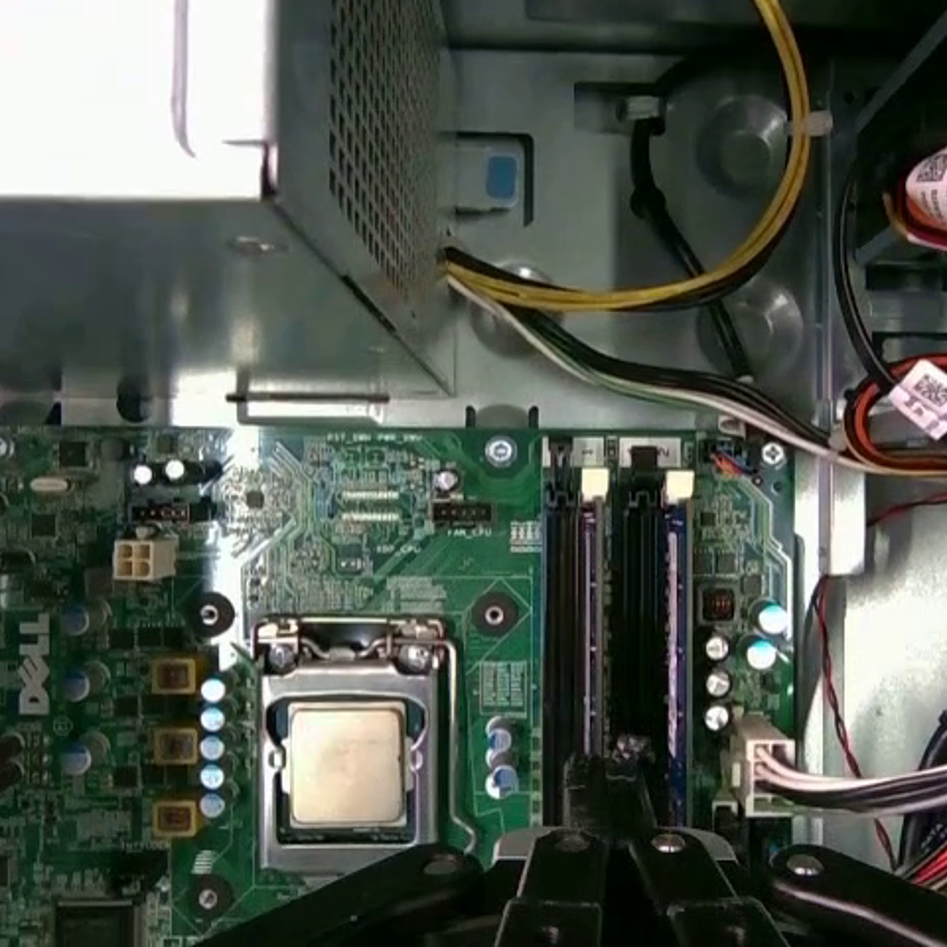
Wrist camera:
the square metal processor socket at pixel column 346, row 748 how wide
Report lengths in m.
About 0.031 meters.

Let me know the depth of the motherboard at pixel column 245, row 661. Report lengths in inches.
About 8.1 inches.

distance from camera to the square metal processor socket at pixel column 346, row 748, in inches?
About 8.0 inches.

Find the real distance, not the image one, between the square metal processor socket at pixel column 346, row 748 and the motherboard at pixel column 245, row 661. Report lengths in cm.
About 3.6 centimeters.

